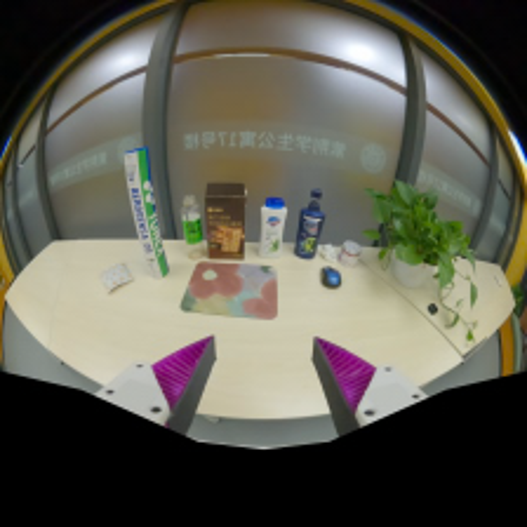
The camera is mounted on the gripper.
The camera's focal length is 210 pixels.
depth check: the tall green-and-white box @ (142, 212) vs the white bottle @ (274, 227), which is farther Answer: The white bottle.
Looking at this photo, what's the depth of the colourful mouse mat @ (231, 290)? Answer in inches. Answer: Around 22.3 in.
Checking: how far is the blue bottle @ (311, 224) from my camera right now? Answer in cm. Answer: Around 62.0 cm.
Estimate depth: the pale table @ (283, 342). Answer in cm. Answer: Around 45.0 cm.
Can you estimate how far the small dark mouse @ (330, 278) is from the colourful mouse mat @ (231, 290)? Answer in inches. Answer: Around 11.3 in.
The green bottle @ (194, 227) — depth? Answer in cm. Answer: Around 59.6 cm.
